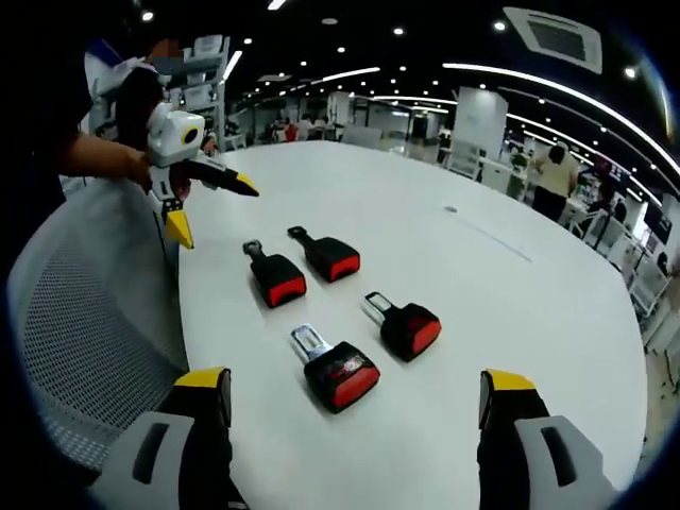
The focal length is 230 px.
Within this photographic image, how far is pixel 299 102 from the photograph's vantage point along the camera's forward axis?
496.9 cm

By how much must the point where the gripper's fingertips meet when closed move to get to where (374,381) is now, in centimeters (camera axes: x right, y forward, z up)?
(1.8, 4.3, -3.7)

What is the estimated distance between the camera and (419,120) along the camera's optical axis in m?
4.599

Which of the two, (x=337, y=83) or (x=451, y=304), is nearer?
(x=451, y=304)

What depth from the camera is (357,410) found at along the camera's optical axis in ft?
0.531

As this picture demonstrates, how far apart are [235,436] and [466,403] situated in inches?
8.21

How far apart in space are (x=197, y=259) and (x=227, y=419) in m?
0.317

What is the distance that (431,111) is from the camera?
4523mm

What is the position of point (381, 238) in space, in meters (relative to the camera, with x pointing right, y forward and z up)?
(0.059, 0.389, 0.044)

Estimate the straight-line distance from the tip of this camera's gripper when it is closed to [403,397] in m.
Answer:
0.087

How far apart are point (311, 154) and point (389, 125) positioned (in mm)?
5021

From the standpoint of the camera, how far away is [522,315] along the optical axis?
25.3cm

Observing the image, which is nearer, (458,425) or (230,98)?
(458,425)

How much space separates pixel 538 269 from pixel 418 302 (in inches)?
12.91

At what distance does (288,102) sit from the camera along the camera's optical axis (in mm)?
4841

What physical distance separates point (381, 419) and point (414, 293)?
16.7 centimetres

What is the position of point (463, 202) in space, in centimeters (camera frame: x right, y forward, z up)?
(35.6, 61.3, 18.9)

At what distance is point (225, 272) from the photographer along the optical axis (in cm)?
29.0

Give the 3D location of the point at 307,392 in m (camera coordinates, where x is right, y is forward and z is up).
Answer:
(-0.035, 0.172, -0.113)

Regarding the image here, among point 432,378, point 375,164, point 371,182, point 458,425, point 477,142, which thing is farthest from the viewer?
point 477,142

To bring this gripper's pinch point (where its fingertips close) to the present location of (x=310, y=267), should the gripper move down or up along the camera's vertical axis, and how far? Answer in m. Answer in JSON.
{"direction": "up", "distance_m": 0.057}

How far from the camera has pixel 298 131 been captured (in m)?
4.308

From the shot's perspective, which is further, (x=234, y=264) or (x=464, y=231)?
(x=464, y=231)

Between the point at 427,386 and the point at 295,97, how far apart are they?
679.3 cm

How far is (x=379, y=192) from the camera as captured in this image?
0.587 m

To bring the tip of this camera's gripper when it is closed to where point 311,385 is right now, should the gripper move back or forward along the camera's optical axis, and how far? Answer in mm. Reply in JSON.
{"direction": "forward", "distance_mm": 47}

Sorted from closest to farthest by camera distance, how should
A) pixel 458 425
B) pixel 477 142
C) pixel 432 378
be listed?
pixel 458 425 < pixel 432 378 < pixel 477 142
